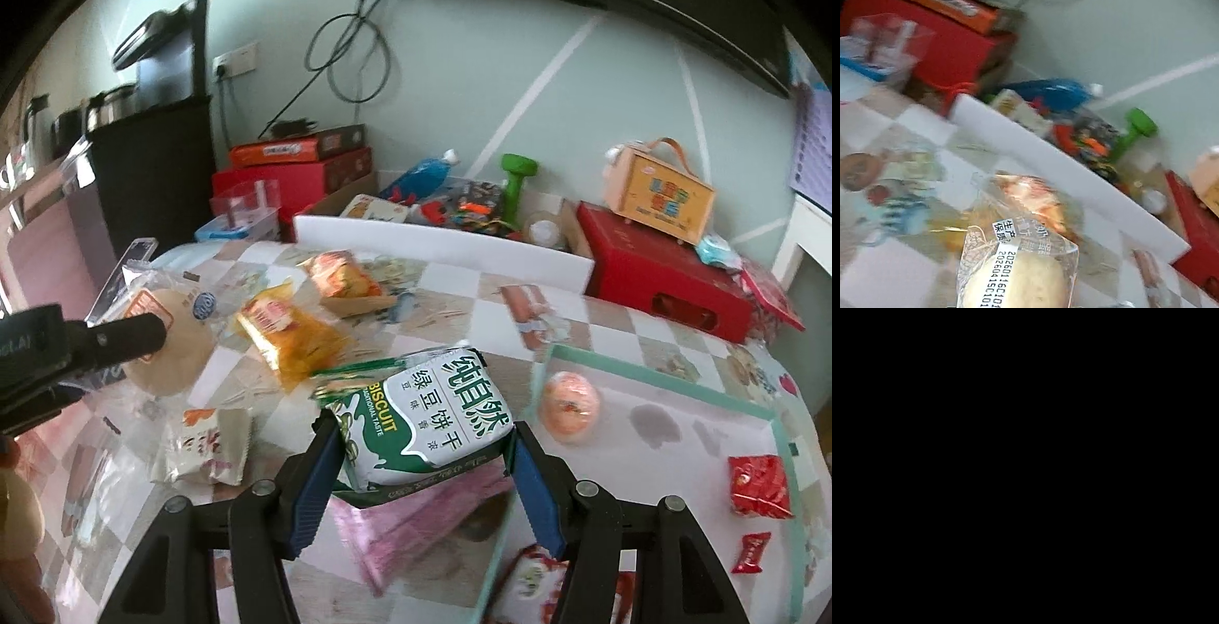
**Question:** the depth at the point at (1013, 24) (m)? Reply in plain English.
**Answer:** It's roughly 0.609 meters from the lens.

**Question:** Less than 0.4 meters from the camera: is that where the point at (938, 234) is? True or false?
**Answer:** true

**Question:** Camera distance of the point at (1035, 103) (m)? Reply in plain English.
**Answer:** About 0.592 meters from the camera.

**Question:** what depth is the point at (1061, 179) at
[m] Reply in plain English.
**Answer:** It's roughly 0.431 meters from the lens.

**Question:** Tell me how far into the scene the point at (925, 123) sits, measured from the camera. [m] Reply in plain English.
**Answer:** Roughly 0.355 meters.

